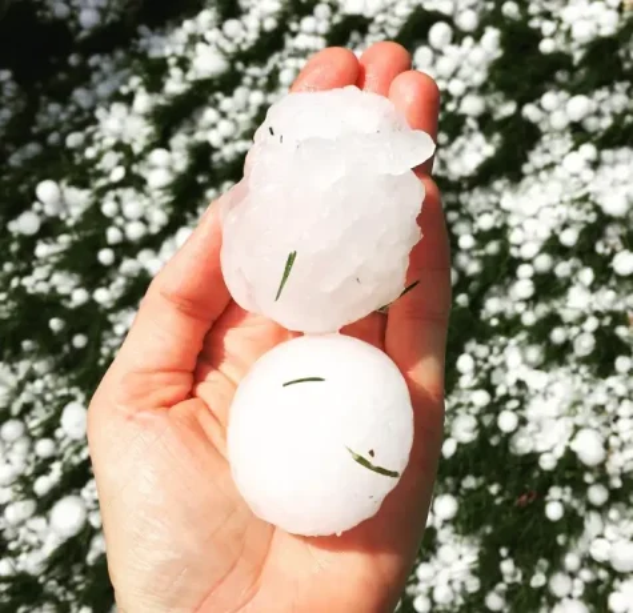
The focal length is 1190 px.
distance between point (571,483) and point (215,115) (centimetres) = 18.1
estimated 3D distance, point (512,397) to the white ice ball at (325,209) (centimetres) = 12.4
distance from camera to the white ice ball at (325,209) (centimetres) = 30.2
point (512,397) depth (centimetres) = 39.5
